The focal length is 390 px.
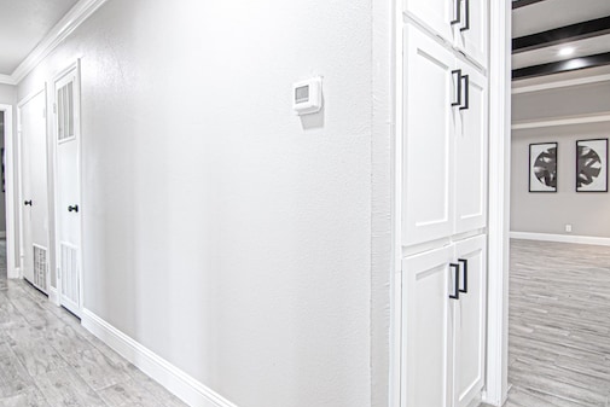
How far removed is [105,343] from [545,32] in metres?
5.71

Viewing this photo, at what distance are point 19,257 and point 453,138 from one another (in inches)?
225

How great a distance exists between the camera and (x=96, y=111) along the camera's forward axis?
296 centimetres

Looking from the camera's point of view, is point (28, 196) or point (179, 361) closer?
point (179, 361)

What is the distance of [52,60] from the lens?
150 inches

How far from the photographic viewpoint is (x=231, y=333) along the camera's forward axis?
178 cm

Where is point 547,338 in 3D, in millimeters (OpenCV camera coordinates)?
(1808, 1006, 2866)

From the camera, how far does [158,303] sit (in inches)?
90.6

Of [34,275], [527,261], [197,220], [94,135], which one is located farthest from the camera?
[527,261]

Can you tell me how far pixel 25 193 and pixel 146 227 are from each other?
362 centimetres

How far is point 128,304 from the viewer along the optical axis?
8.54ft

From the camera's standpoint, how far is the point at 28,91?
4584mm

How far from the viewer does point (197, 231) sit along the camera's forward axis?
6.46 feet

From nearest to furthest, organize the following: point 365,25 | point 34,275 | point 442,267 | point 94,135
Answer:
point 365,25 < point 442,267 < point 94,135 < point 34,275

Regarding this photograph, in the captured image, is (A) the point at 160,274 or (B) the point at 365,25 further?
(A) the point at 160,274

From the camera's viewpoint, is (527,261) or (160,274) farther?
(527,261)

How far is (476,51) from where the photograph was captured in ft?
5.84

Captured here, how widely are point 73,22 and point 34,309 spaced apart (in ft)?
8.75

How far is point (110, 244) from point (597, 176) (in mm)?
8156

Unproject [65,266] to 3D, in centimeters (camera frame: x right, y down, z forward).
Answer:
(-225, 59, 365)

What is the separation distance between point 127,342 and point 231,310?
1258 mm

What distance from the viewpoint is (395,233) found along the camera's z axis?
127 centimetres

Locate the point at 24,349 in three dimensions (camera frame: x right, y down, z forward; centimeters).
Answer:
(-200, 104, 278)
